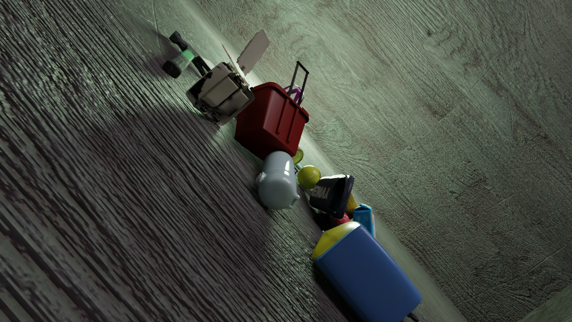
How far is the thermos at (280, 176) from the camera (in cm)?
76.2
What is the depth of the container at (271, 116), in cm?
90.4
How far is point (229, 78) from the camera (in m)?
0.726
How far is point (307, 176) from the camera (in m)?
1.092
